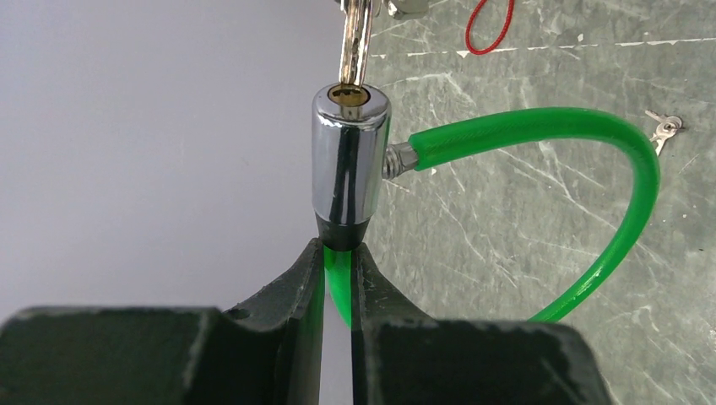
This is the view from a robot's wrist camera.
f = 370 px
nearest pick (the point at (287, 337), the point at (105, 270)): the point at (287, 337)
camera-to-point at (438, 273) distance: 58.3 cm
camera depth of the point at (572, 208): 40.6 cm
depth order the point at (336, 99) vs the point at (456, 84) - farther: the point at (456, 84)
